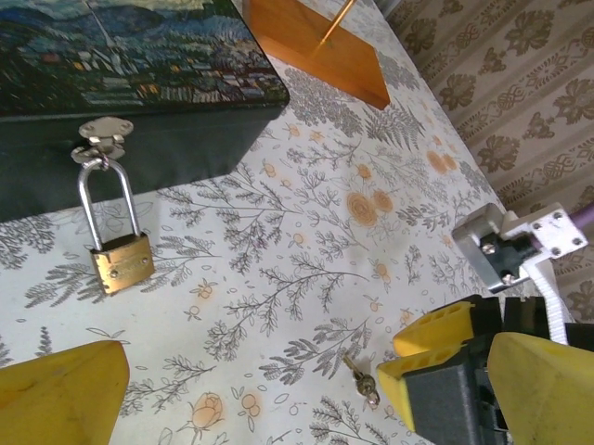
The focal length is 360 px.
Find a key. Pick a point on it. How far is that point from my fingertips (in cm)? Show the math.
Where the fingertips would meet: at (307, 355), depth ≈ 9.4 cm
Key: at (362, 378), depth ≈ 26.9 cm
Forward = object depth - fingertip depth = 26.9 - 9.4 = 17.5 cm
Right of the fingertips ≈ 4.5 cm
Down from the fingertips ≈ 8.2 cm
Distance = √(forward² + right² + down²) = √(17.5² + 4.5² + 8.2²) = 19.8 cm
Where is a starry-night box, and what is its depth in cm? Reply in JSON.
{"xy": [121, 56], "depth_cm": 17.4}
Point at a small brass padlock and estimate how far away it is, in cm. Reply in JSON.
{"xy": [122, 262], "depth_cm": 19.4}
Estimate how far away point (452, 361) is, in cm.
19.2
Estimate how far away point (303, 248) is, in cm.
29.9
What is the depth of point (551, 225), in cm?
16.1
